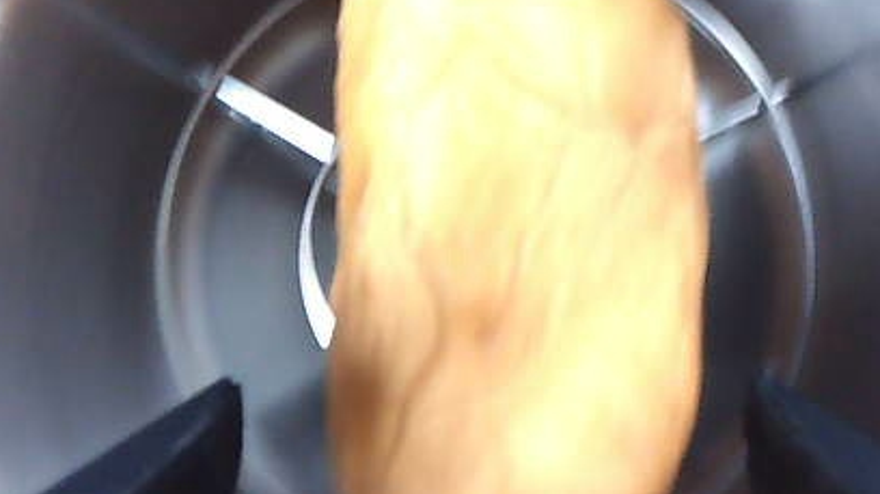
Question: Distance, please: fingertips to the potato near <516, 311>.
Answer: About 19 mm

